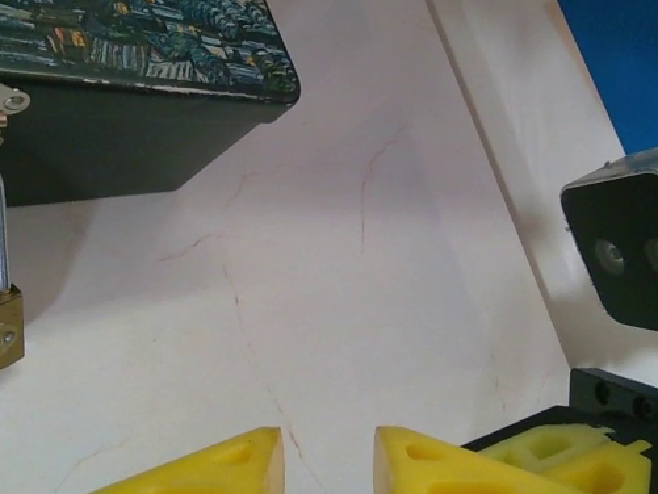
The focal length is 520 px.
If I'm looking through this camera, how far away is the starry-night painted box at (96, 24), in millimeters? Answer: The depth is 144mm.
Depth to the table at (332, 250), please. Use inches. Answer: Around 13.0in.
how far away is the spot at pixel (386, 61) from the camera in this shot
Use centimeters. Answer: Roughly 50.9cm.
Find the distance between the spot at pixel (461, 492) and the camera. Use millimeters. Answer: Approximately 70mm.
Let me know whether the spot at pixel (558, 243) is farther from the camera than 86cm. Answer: no
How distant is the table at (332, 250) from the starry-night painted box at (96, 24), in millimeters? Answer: Looks like 209mm.
